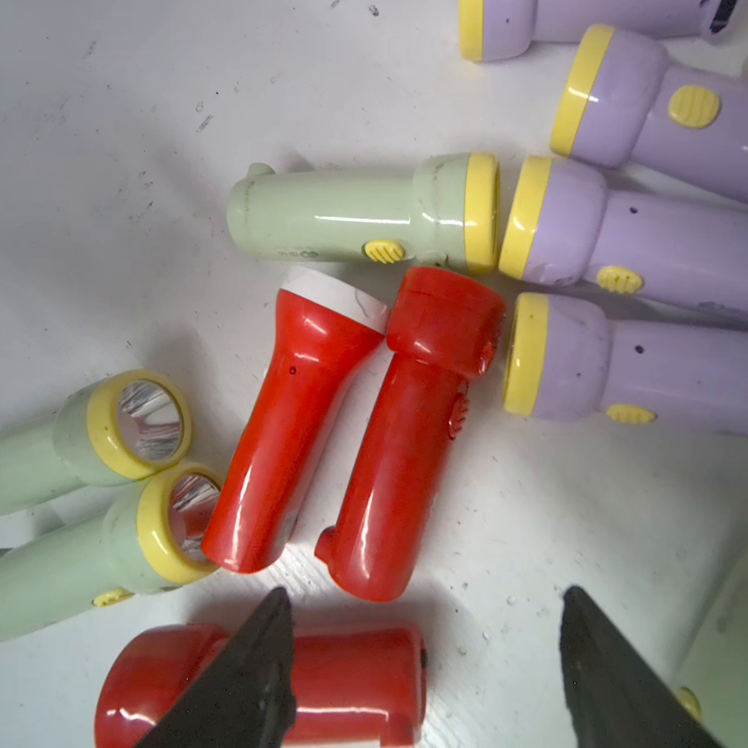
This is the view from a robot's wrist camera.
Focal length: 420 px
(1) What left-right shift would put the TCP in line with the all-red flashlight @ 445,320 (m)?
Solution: Right 0.005 m
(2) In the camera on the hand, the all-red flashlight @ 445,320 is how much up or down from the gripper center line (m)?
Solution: Up 0.034 m
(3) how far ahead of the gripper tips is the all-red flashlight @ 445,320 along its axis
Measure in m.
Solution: 0.084 m
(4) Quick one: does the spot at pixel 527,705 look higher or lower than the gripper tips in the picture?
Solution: Lower
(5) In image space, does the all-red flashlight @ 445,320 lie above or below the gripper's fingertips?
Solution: Above
